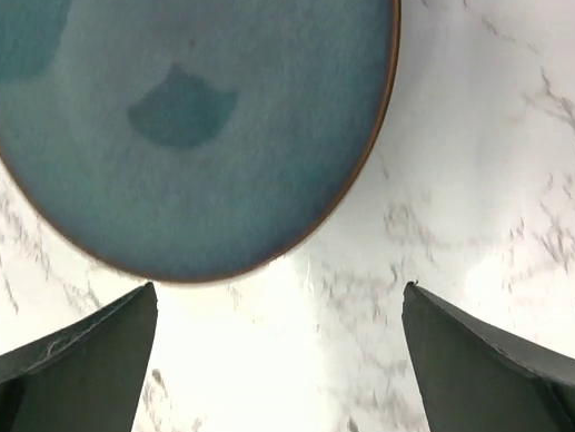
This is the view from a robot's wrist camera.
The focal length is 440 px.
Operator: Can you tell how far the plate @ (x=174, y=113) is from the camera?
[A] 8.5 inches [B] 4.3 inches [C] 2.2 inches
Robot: A
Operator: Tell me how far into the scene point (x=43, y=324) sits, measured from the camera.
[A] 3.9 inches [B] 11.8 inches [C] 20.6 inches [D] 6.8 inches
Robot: B
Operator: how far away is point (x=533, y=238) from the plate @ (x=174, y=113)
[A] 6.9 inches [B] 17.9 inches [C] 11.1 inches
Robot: A
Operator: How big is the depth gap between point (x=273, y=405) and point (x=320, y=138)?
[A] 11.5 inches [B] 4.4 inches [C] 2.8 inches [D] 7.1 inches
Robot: C
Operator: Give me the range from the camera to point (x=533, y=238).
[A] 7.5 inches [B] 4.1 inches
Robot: A
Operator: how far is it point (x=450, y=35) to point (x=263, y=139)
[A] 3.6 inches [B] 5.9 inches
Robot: A
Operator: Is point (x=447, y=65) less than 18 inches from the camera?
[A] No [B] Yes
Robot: B
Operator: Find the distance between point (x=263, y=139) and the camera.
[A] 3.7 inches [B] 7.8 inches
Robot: B
